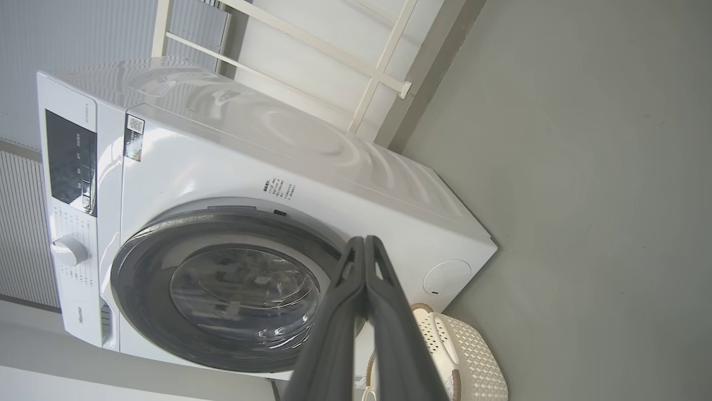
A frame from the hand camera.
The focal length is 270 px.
I'd like the distance from the camera to the surface at 94,209. Tell me briefly.
Roughly 16.5 inches from the viewpoint.
For the surface at 522,39 and the surface at 103,85, which is farther from the camera? Answer in a sentence.
The surface at 522,39 is farther.
Report the depth value at the surface at 403,112. Answer in a sentence.
Its depth is about 43.6 inches.
Compute the depth of the surface at 492,289 in camera coordinates. Tell me briefly.
22.6 inches.
